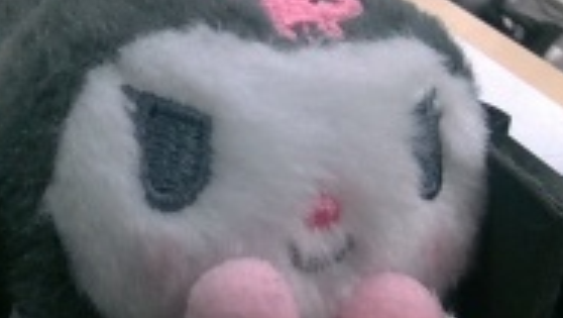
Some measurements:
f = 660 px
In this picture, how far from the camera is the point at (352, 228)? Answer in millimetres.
Around 77 millimetres

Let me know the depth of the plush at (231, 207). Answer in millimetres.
Around 71 millimetres

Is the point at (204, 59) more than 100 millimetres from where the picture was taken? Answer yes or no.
No

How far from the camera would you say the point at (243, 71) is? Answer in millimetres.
Around 73 millimetres

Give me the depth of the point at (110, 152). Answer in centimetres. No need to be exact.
Around 7 centimetres

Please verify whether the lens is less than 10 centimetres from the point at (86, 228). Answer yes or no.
Yes

